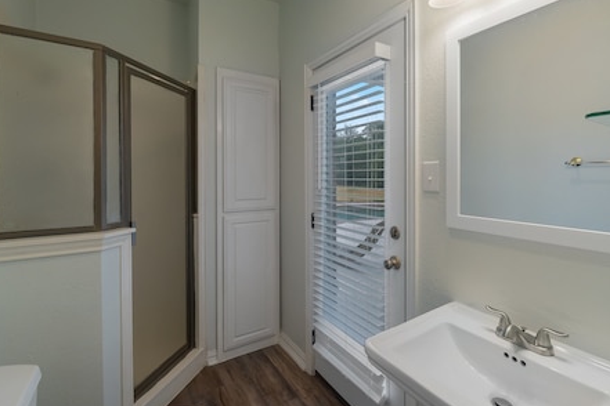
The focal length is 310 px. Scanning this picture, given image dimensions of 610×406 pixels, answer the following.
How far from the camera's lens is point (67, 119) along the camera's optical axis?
143 centimetres

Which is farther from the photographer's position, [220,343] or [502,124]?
[220,343]

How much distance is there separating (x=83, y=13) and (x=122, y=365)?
2.28 meters

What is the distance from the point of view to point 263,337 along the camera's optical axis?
2.43 m

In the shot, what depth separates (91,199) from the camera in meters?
1.50

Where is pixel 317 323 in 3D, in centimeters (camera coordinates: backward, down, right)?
(-197, 73, 10)

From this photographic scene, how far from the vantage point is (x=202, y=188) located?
2.17m

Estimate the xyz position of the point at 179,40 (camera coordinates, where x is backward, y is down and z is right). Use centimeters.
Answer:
(-249, -132, -99)

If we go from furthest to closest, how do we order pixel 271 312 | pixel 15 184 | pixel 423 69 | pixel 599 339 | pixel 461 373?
pixel 271 312 → pixel 15 184 → pixel 423 69 → pixel 461 373 → pixel 599 339

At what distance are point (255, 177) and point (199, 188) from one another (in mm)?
382

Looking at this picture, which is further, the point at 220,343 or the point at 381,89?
the point at 220,343

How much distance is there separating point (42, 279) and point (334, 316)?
1.34 m

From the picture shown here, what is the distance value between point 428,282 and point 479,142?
59cm

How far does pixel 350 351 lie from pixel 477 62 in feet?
4.84

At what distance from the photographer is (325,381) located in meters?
1.98

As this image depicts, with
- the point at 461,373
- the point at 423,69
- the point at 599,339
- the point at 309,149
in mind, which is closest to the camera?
the point at 599,339

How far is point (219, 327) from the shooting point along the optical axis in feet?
7.47

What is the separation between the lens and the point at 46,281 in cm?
141

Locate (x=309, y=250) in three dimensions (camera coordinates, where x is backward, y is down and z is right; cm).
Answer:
(-202, 29, 5)

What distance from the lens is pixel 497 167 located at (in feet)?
3.18

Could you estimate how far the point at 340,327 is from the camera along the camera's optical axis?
1.78 m

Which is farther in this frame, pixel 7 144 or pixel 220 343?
pixel 220 343

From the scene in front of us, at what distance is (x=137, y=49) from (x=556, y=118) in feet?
8.91
